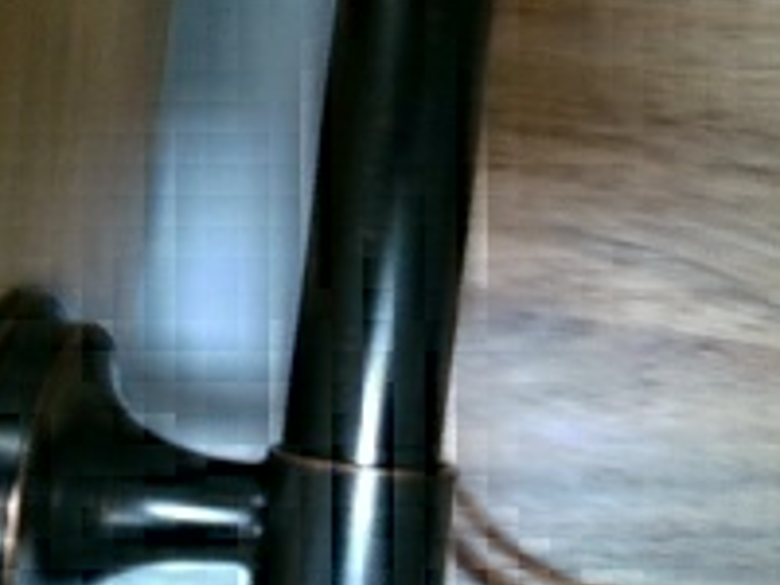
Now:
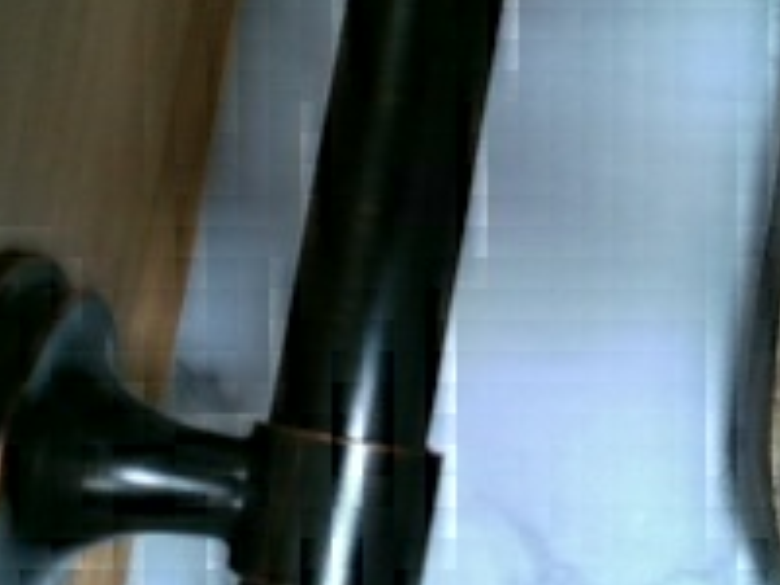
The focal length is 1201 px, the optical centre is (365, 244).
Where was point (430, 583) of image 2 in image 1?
hidden
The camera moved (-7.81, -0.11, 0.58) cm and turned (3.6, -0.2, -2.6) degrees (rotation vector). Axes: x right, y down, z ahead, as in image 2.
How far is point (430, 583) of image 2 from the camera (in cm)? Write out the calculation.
In image 1: hidden, so can't triangulate
Estimated depth ≈ 23.3 cm
